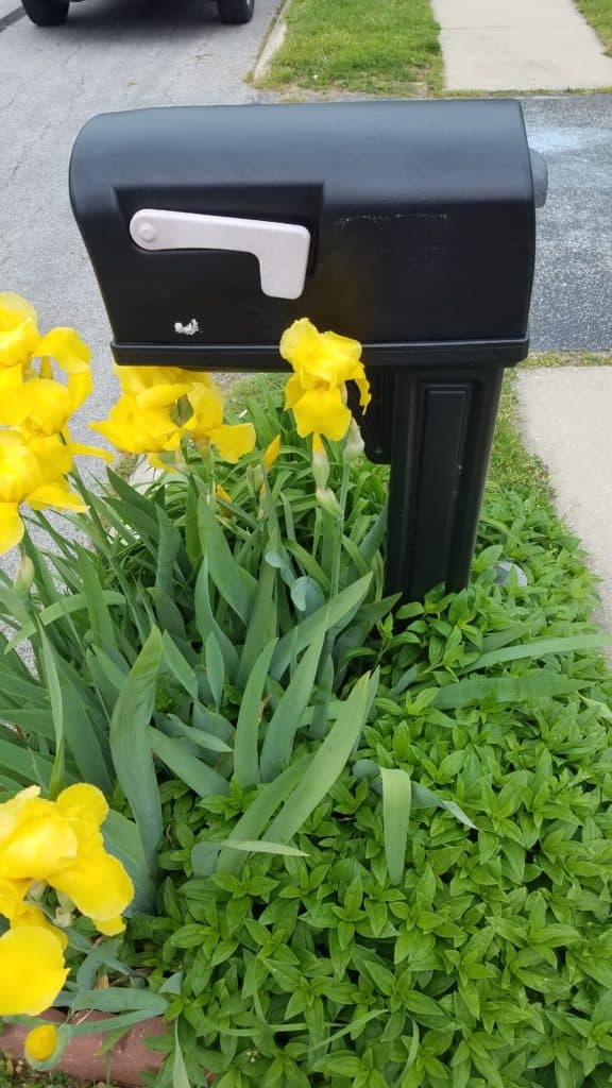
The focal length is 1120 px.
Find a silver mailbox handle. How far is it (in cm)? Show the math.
Location: (236, 238)
Endpoints: (132, 219), (306, 262)
Apparent span = √((306 - 132)² + (262 - 219)²) = 179 px
Actual span ≈ 18.8 cm
Distance = focal length · actual span / apparent span = 1120 · 18.8 / 179 = 117.6 cm
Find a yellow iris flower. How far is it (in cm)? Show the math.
Location: (166, 410)
Endpoints: (118, 404), (253, 429)
Apparent span = √((253 - 118)² + (429 - 404)²) = 137 px
Actual span ≈ 15.6 cm
Distance = focal length · actual span / apparent span = 1120 · 15.6 / 137 = 127.5 cm
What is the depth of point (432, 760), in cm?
144.5
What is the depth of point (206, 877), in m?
1.35
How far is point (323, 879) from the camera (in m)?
1.33
